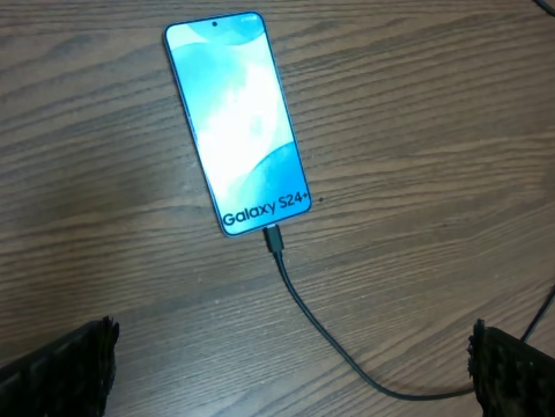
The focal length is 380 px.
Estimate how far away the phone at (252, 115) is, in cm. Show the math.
True size ~ 7.5 cm
Endpoints: (191, 133), (286, 106)
Size in pixels = sqrt((286 - 191)**2 + (133 - 106)**2) = 99 px
Depth = focal length * true size / size in pixels = 380 * 7.5 / 99 = 28.8 cm
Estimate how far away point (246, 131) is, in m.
0.283
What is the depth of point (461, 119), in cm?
36.2
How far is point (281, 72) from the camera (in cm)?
29.8
